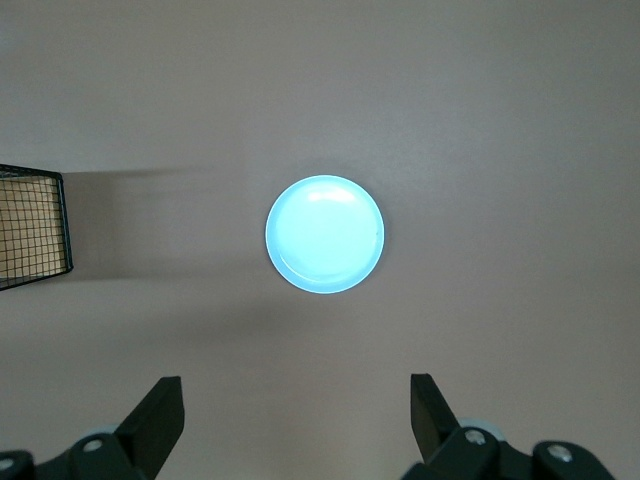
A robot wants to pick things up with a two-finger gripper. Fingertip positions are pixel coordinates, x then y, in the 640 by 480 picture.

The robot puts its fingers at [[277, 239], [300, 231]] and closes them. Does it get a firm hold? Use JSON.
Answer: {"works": false, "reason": "too_narrow"}

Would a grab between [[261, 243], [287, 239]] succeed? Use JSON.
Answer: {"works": true}

